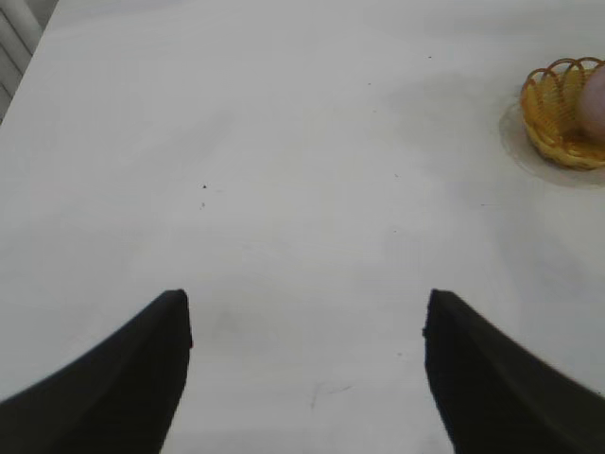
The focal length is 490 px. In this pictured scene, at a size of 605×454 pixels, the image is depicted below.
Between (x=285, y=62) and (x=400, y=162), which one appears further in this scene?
(x=285, y=62)

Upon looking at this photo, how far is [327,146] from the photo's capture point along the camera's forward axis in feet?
1.517

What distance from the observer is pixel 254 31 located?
564 millimetres

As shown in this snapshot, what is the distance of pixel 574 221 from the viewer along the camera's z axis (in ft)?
1.353

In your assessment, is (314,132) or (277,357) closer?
(277,357)

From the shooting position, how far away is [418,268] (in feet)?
1.272

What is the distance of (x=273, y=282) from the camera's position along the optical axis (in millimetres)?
380

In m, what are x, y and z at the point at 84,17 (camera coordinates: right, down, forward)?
(-0.264, -0.233, 0.580)

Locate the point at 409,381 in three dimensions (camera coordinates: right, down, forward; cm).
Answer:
(6.9, 11.4, 33.6)

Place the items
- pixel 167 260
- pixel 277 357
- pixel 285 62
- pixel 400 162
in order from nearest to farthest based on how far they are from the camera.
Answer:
pixel 277 357, pixel 167 260, pixel 400 162, pixel 285 62

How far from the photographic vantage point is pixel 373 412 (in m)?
0.325

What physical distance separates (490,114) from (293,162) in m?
0.204

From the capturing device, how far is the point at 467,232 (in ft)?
1.336

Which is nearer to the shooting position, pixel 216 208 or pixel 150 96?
pixel 216 208

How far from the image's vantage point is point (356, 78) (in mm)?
517

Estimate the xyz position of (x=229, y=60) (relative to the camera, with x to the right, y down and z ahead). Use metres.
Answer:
(-0.087, -0.169, 0.534)

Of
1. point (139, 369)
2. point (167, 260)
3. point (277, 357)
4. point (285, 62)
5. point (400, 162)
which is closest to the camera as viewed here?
point (139, 369)

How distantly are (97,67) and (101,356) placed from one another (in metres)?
0.514

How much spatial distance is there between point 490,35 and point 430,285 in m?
0.336

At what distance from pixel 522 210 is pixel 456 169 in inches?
2.62

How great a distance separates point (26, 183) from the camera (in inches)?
17.17

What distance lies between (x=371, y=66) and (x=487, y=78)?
0.402 feet

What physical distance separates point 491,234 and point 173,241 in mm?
262
